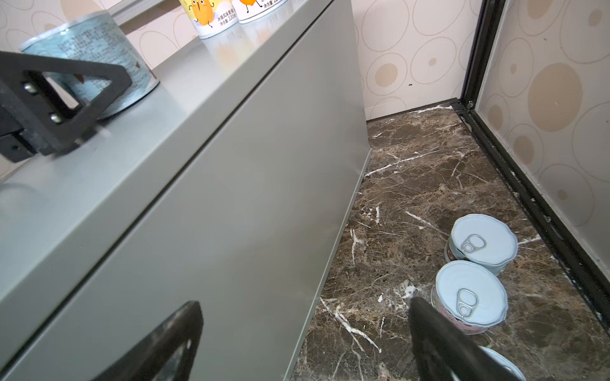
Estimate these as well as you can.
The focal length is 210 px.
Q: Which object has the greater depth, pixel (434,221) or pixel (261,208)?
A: pixel (434,221)
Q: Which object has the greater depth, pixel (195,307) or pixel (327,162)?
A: pixel (327,162)
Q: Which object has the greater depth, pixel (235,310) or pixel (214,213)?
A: pixel (235,310)
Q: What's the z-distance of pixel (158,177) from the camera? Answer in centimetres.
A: 13
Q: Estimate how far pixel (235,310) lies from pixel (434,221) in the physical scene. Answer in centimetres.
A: 37
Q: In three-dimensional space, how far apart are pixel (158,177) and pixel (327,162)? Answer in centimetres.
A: 24
